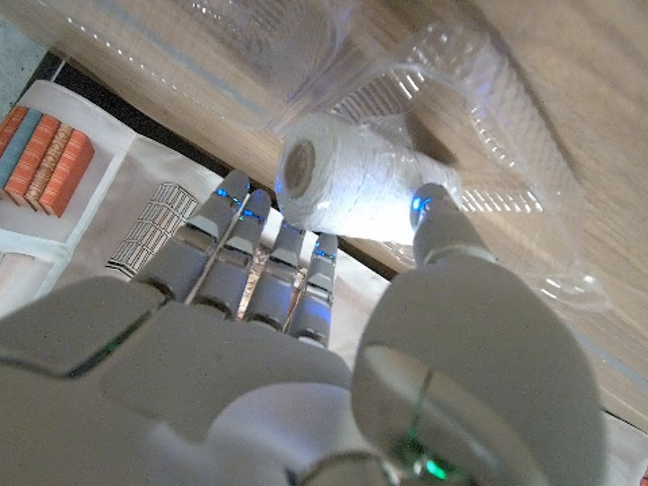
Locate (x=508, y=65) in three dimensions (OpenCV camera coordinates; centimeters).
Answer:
(6.8, -6.1, 11.5)

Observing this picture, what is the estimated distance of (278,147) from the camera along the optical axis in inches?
11.65

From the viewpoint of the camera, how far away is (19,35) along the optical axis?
467 millimetres

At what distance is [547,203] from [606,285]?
0.328ft

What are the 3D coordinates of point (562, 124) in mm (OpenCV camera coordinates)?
(96, -44, 125)

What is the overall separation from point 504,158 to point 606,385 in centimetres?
46.8

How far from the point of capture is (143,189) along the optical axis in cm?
43.1

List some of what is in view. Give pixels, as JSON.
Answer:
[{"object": "open clear clamshell container", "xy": [481, 149]}]

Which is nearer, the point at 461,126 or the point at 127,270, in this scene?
the point at 461,126

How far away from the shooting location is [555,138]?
132mm

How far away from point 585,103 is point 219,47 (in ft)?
0.65

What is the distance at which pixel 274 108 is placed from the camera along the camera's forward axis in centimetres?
23.1

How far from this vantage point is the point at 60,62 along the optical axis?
435 mm

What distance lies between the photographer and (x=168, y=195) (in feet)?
1.39

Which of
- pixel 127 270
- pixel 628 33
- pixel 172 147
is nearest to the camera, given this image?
pixel 628 33

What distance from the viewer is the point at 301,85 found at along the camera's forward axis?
0.614 ft

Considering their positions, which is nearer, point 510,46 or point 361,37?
point 510,46

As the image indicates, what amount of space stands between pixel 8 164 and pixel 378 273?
1.667 ft
